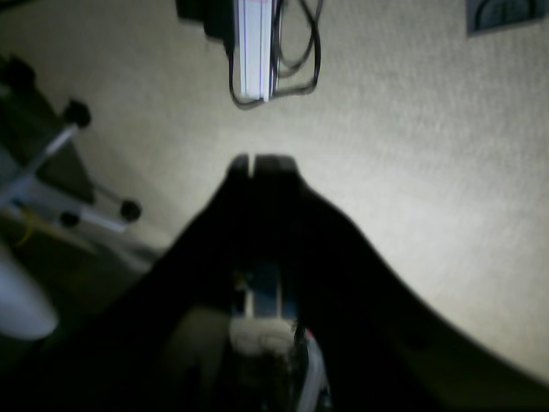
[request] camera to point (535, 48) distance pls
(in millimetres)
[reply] 577 mm
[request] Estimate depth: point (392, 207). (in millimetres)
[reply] 900 mm
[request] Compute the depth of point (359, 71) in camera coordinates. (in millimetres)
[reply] 697 mm
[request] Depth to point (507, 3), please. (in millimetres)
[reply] 510 mm
